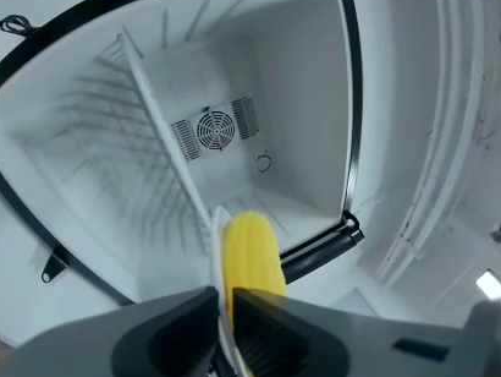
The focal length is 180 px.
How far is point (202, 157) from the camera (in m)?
0.391
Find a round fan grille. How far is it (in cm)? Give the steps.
Location: (214, 127)
Edges: (197, 130), (234, 130)
Size in the image = 234 - 197 = 37 px
True size ~ 7.6 cm
Distance from the camera = focal length * true size / size in the image = 180 * 7.6 / 37 = 37.0 cm
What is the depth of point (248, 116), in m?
0.373
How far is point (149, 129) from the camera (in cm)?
32.6
